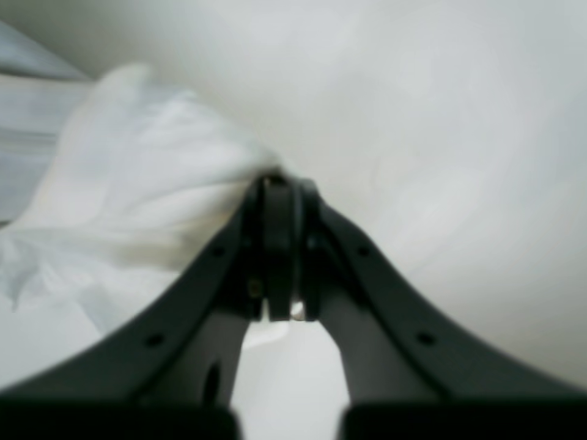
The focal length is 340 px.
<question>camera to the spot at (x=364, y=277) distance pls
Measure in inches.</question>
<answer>2.9 in</answer>
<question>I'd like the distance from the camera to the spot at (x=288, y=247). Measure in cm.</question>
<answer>9.2 cm</answer>
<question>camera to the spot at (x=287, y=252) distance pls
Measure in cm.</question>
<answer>9.2 cm</answer>
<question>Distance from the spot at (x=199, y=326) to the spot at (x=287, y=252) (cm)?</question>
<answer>3.6 cm</answer>
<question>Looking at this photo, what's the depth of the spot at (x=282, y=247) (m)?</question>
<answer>0.092 m</answer>
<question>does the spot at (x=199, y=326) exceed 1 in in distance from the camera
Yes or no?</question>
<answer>yes</answer>
